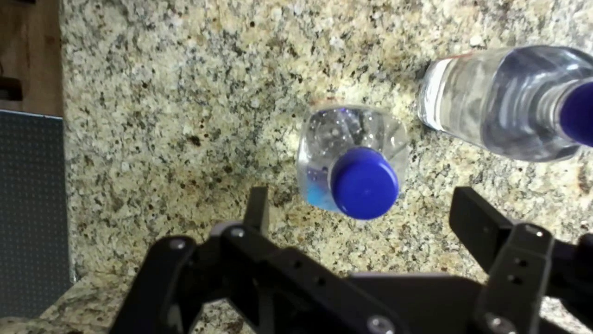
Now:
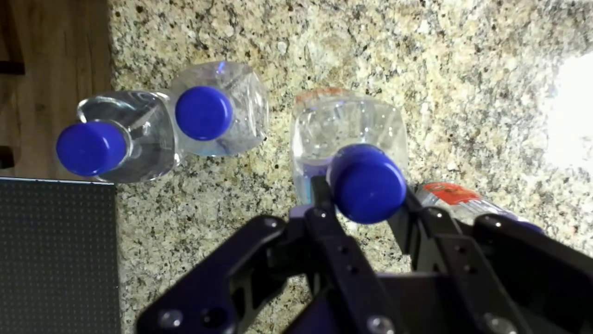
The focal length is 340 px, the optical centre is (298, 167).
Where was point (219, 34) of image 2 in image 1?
out of view
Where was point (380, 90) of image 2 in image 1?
out of view
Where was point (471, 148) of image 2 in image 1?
[504, 16]
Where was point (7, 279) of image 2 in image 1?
[13, 214]
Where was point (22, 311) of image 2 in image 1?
[26, 248]
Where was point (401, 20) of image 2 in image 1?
out of view
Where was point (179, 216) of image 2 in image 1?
[133, 81]
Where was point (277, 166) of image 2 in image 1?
[252, 23]
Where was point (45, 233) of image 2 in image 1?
[50, 171]
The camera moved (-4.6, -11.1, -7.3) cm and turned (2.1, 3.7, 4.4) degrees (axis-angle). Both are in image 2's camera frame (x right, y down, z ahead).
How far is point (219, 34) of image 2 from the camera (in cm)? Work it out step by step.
Match in image 1: out of view, so can't triangulate
Depth by eye ≈ 34.5 cm
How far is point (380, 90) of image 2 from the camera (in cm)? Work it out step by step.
Match in image 1: out of view, so can't triangulate
Depth by eye ≈ 36.5 cm
